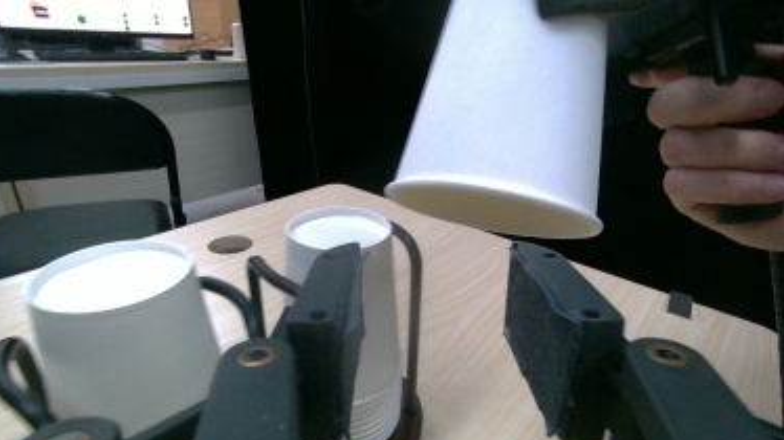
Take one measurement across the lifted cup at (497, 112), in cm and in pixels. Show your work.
Physical size ≈ 6.4 cm
Edge pixels: (422, 93), (601, 139)
Apparent size = √((601 − 422)² + (139 − 93)²) = 185 px
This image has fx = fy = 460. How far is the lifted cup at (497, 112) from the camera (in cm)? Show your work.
Distance = focal length × physical size ÷ apparent size = 460 × 6.4 ÷ 185 = 15.9 cm
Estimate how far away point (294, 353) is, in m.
0.074
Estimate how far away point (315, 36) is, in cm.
127.1
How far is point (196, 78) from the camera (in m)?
1.605
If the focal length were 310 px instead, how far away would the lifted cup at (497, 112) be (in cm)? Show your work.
Distance = focal length × physical size ÷ apparent size = 310 × 6.4 ÷ 185 = 10.7 cm
